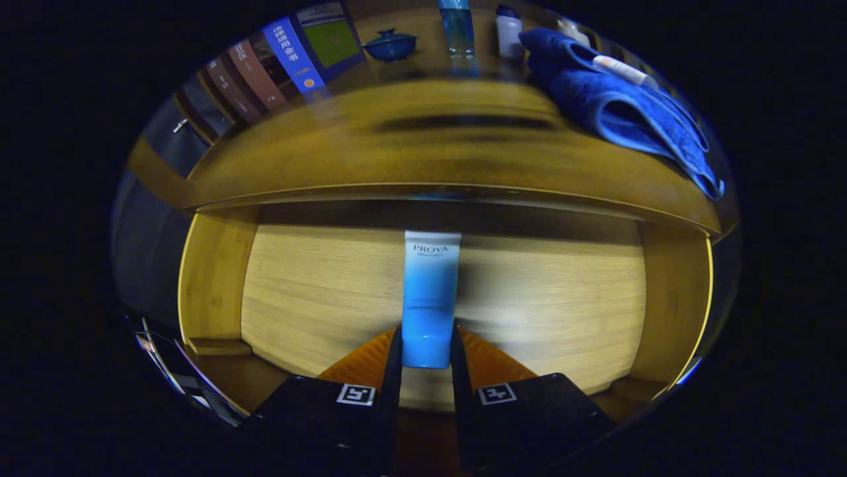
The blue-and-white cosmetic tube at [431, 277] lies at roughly 12.9 cm from the camera.
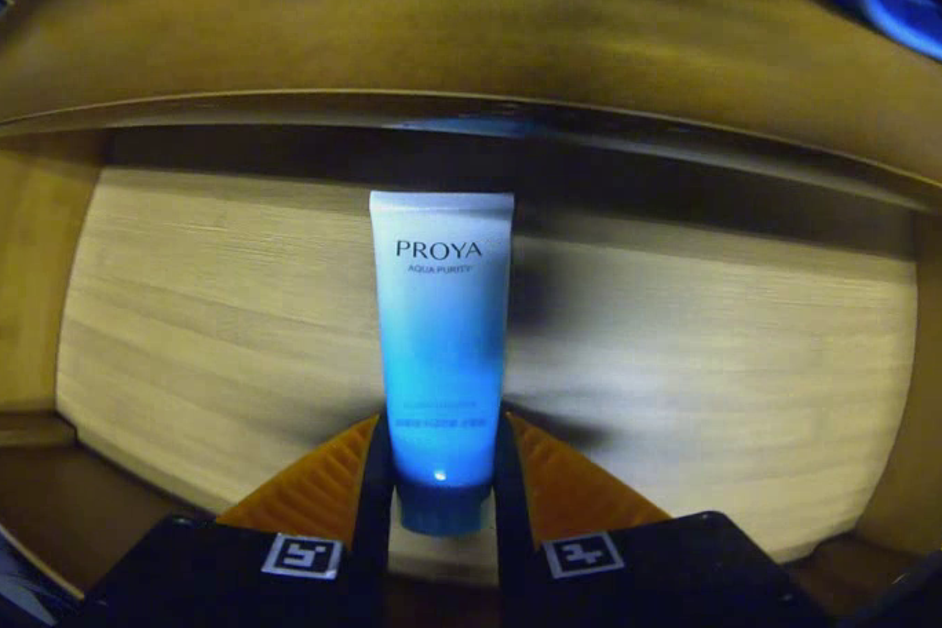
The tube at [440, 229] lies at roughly 10.6 cm from the camera.
